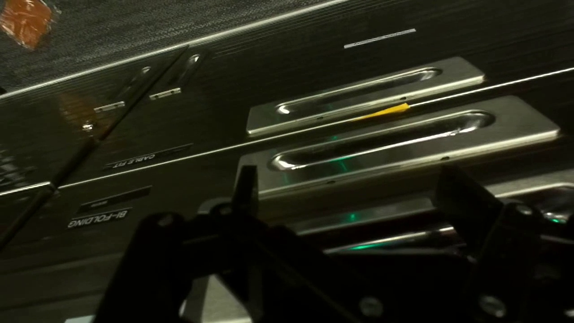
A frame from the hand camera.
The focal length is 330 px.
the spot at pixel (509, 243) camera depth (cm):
9
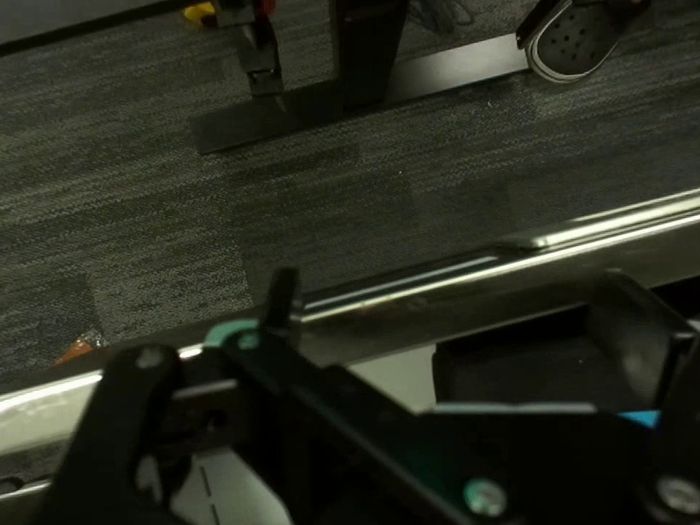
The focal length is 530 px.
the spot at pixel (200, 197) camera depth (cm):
107
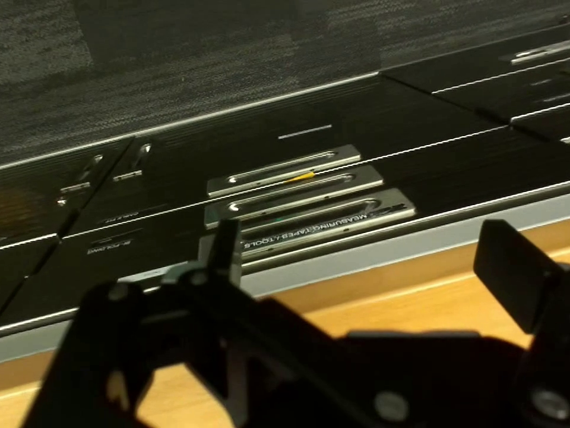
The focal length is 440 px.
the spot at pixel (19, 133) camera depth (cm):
107
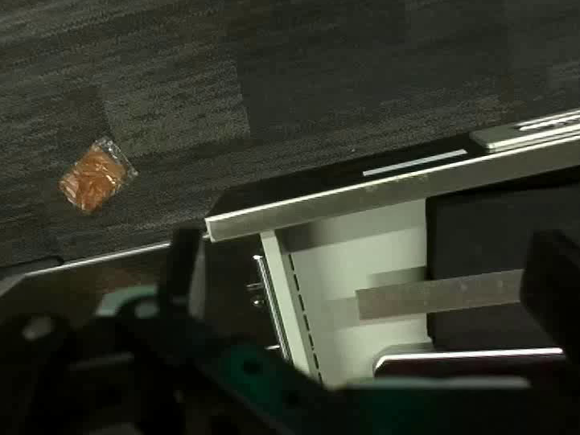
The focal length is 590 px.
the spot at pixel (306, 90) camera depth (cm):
124
